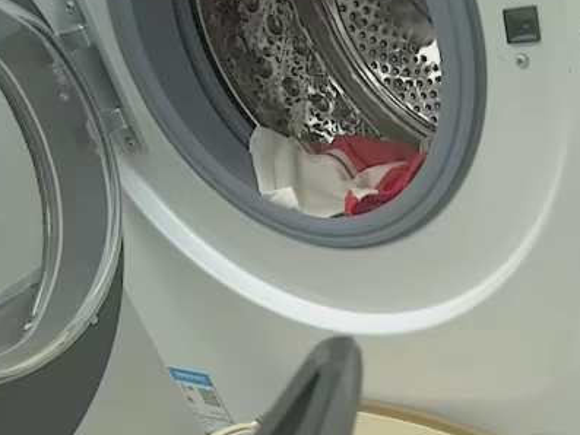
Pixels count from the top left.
Work out how far point x=357, y=240 is from point x=195, y=194.
A. 17.2 centimetres
B. 34.8 centimetres
A.

When you look at this picture and think about how far things are from the camera, which would you say is nearer, point x=357, y=240 or point x=259, y=114?
A. point x=357, y=240
B. point x=259, y=114
A.

depth check: point x=509, y=391 vs point x=379, y=422, which is farther
A. point x=379, y=422
B. point x=509, y=391
A.

